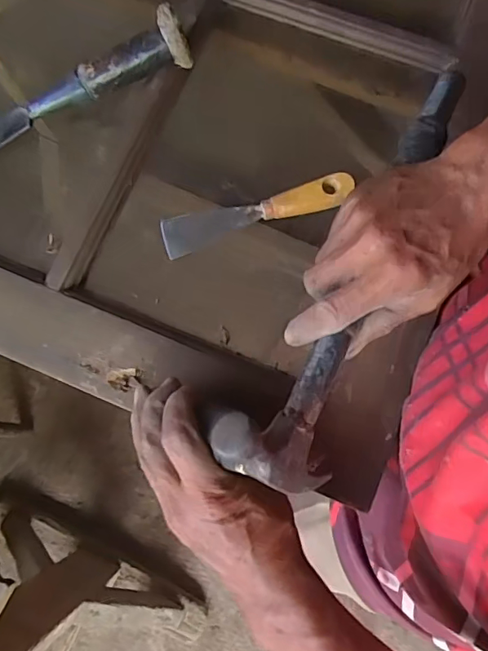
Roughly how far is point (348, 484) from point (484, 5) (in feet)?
1.522

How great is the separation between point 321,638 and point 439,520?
0.341 feet

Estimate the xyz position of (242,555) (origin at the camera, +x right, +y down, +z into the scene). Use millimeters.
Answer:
(-1, 146, 321)

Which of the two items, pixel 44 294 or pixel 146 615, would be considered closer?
pixel 44 294

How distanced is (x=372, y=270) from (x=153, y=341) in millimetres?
196

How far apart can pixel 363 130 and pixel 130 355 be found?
41.0 centimetres

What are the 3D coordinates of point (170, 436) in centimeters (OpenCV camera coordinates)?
(-4.6, 6.8, 31.4)

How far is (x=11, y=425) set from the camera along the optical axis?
3.947 feet

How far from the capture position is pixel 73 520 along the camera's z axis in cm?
120.5

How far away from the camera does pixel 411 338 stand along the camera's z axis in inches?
15.93

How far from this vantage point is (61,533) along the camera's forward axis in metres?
1.182

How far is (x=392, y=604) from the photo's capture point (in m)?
0.441

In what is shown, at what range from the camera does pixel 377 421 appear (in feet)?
1.317

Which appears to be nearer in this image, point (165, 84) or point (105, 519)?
point (165, 84)

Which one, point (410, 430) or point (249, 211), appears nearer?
point (410, 430)

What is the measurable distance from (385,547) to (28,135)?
0.484m

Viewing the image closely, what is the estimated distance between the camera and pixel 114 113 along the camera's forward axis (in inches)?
18.12

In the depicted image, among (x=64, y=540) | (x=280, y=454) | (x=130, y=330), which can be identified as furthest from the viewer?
(x=64, y=540)

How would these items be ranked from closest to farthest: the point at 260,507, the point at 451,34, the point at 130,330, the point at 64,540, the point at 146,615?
the point at 260,507 < the point at 130,330 < the point at 451,34 < the point at 146,615 < the point at 64,540

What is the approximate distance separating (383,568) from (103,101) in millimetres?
481

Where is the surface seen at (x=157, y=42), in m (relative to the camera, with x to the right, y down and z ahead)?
(-0.075, -0.246, 0.439)

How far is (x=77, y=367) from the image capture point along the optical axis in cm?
41.6

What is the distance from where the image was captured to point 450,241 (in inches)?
11.77
